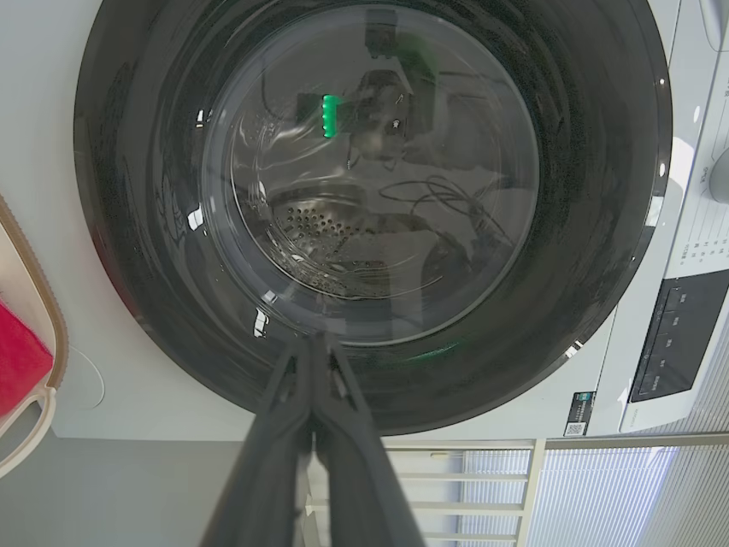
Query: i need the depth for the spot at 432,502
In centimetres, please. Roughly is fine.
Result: 151 cm
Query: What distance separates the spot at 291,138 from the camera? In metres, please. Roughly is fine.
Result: 0.35 m
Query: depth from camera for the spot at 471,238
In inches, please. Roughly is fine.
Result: 15 in
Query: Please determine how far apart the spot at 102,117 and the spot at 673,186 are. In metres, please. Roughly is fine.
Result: 0.45 m
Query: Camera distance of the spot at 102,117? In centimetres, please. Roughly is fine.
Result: 29 cm
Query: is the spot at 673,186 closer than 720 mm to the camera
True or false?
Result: True
